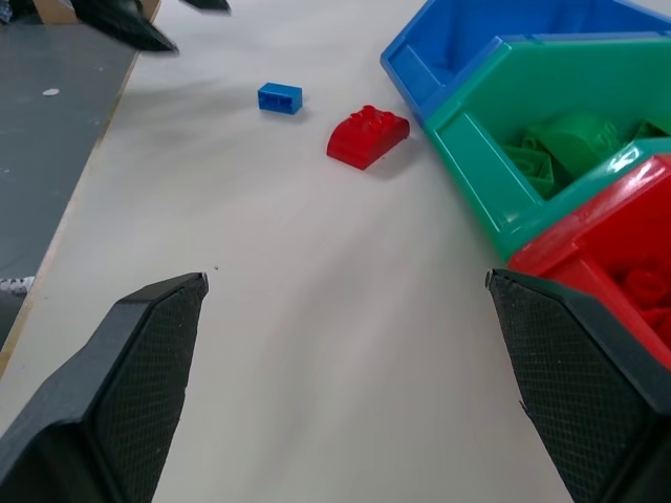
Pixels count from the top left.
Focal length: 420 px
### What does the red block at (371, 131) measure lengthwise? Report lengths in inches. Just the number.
2.0

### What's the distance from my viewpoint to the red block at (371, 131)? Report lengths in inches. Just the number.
11.1

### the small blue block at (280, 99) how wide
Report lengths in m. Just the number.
0.021

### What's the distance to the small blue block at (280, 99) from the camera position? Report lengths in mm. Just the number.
328

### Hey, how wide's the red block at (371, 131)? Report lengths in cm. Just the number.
3.5

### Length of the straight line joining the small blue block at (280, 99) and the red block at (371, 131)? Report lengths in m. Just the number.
0.091

